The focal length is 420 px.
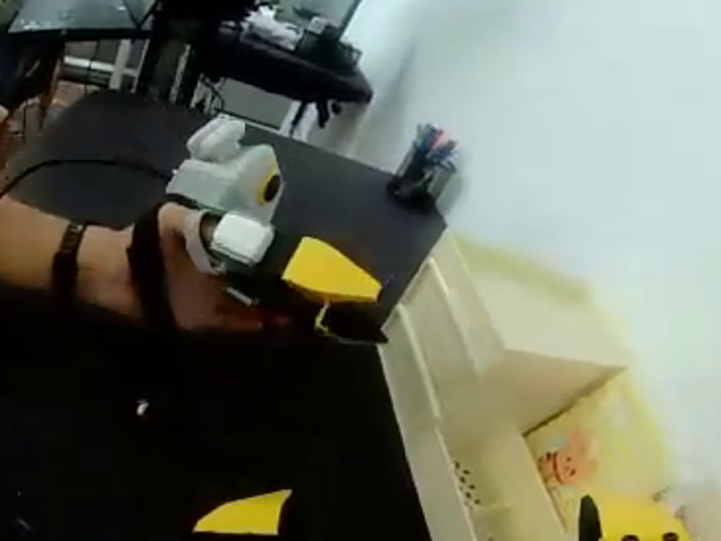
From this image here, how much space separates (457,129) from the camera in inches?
31.11

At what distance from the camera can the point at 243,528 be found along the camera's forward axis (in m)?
0.083

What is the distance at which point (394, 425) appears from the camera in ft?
1.160

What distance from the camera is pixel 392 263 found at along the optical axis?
0.563 meters

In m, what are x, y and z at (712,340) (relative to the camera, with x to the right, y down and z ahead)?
(0.315, 0.059, 0.277)

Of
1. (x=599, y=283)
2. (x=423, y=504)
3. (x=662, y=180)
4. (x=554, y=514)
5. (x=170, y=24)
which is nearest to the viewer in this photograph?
(x=554, y=514)

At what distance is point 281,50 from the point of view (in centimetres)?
123.4

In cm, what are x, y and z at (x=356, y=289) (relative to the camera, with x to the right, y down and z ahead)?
(-0.2, 0.9, 19.3)

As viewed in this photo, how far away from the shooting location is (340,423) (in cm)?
33.4

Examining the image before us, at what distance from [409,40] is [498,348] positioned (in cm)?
120.7

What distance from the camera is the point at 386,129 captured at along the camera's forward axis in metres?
1.130

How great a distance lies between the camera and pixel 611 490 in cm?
24.7

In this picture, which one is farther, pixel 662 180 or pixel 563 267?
pixel 563 267

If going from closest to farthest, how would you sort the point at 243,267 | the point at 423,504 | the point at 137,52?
the point at 243,267, the point at 423,504, the point at 137,52

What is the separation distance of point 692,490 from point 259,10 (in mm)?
1751

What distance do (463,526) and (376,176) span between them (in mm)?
629

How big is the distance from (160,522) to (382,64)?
1.444 metres

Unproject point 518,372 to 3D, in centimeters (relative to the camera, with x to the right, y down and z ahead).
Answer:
(11.0, 7.1, 27.3)

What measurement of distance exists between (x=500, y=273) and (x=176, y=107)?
613 millimetres

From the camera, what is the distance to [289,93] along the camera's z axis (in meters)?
1.307

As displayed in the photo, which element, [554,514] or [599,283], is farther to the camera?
[599,283]

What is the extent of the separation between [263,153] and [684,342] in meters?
0.400
